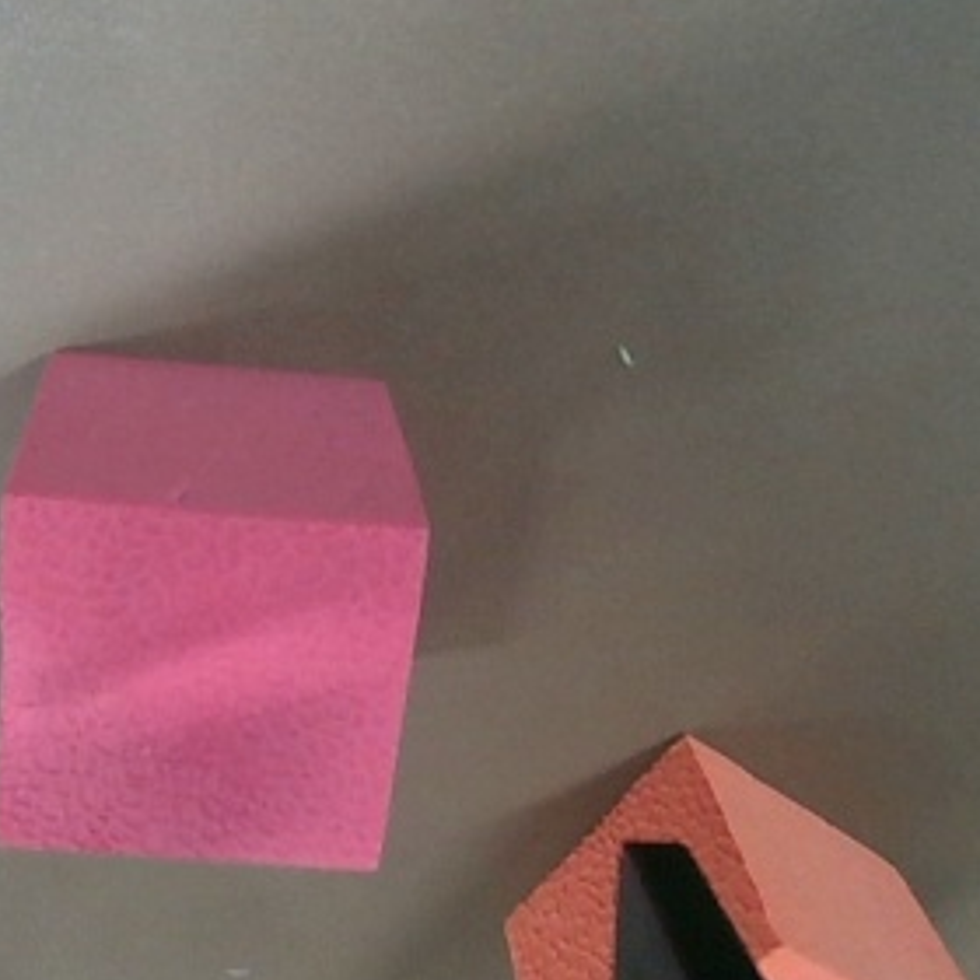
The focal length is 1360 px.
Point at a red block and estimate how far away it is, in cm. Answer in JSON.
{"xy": [204, 659], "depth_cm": 19.5}
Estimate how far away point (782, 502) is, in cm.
25.7
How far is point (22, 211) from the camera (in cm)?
23.0
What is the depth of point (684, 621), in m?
0.27
